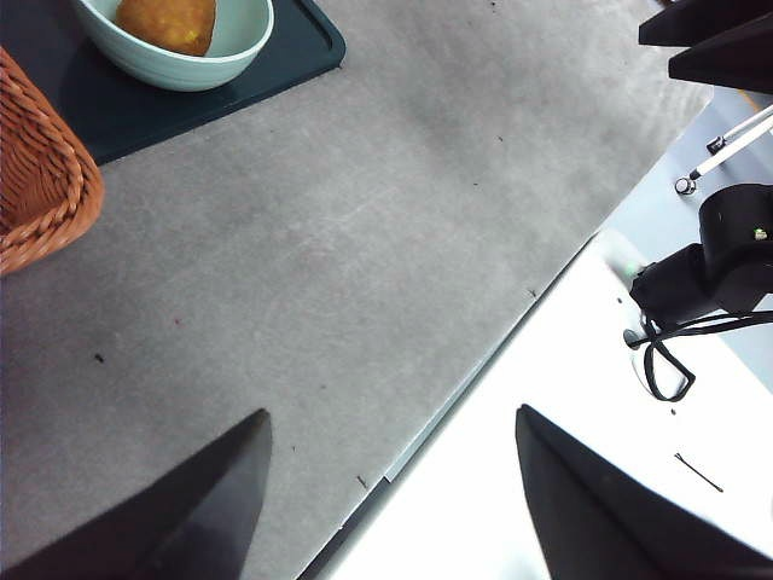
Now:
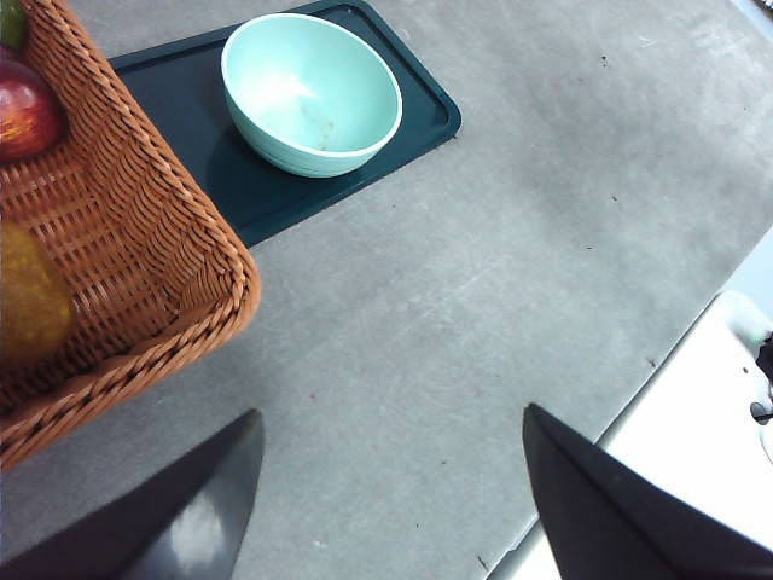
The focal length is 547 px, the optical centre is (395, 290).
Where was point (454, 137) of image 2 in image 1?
[339, 66]
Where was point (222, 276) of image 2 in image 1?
[59, 179]
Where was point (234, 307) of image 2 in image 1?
[70, 210]
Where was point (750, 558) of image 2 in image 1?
on the gripper
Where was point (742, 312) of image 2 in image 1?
[618, 249]
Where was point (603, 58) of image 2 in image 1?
[492, 4]
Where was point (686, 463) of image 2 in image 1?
[563, 384]
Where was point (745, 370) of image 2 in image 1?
[619, 300]
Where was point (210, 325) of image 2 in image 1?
[40, 228]
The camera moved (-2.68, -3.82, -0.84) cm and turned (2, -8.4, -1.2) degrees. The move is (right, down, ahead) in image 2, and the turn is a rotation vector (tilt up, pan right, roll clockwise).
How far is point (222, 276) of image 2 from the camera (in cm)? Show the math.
Match in image 1: (59, 179)
Lens distortion: small
Corrected for the turn = (59, 179) rotated by (-2, 8.4, 1.2) degrees = (165, 200)
Disparity in y = 200 - 276 = -76 px
Pixels from centre = 200 - 290 = -90 px
Depth = (focal length * move down - pixels from centre * move ahead) / disparity = (547 * (-3.82) - (-90) * (-0.84)) / (-76) = (-2089.54 - 75.6) / (-76) = -2165.14 / (-76) = 28.5 cm
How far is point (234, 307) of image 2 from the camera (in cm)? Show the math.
Match in image 1: (70, 210)
Lens distortion: small
Corrected for the turn = (70, 210) rotated by (-2, 8.4, 1.2) degrees = (173, 229)
Disparity in y = 229 - 307 = -78 px
Pixels from centre = 229 - 290 = -61 px
Depth = (focal length * move down - pixels from centre * move ahead) / disparity = (547 * (-3.82) - (-61) * (-0.84)) / (-78) = (-2089.54 - 51.24) / (-78) = -2140.78 / (-78) = 27.4 cm
